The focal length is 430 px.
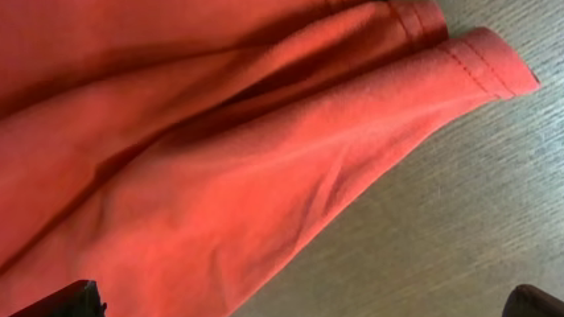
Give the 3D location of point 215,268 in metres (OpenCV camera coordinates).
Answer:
(-0.034, 0.058, 0.229)

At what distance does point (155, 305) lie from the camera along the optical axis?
0.244 metres

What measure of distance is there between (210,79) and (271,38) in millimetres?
31

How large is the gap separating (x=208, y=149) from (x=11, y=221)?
0.420 ft

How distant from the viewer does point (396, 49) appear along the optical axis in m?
0.161

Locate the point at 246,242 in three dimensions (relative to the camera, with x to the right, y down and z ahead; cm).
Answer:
(-1.8, 4.2, 22.0)

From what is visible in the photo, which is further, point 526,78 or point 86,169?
point 86,169

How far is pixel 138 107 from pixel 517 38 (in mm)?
165

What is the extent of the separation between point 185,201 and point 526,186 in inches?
6.28

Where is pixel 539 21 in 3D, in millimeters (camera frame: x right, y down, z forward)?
(105, -56, 167)

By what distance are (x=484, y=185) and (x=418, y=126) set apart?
0.155 ft

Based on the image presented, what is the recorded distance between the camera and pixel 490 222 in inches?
7.95

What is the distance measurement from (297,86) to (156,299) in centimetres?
14.8

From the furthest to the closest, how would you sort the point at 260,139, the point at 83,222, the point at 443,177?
the point at 83,222
the point at 443,177
the point at 260,139

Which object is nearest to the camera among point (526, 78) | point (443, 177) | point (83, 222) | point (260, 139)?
point (526, 78)

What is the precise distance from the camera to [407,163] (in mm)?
196

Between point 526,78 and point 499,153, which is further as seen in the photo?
point 499,153

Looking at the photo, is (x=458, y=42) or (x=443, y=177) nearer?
(x=458, y=42)

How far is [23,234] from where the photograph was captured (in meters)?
0.236

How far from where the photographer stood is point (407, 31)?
0.520 feet

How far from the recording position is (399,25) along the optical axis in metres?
0.158

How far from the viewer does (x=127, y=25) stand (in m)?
0.187

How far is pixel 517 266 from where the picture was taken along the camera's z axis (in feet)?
0.685
